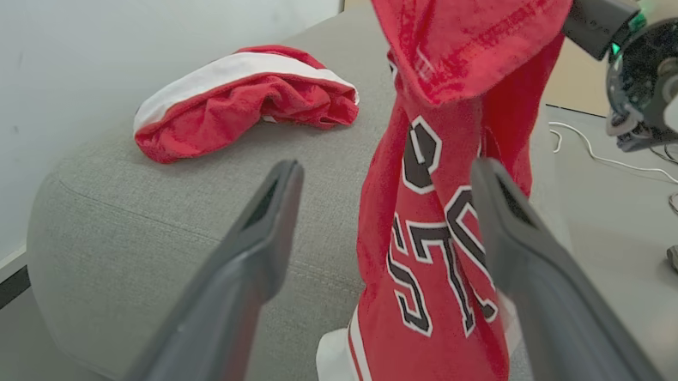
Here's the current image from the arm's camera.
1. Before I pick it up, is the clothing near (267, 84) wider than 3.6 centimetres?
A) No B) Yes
B) Yes
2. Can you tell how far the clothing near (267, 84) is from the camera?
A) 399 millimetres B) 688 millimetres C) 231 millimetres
A) 399 millimetres
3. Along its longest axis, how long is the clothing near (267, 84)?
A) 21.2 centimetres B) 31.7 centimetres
A) 21.2 centimetres
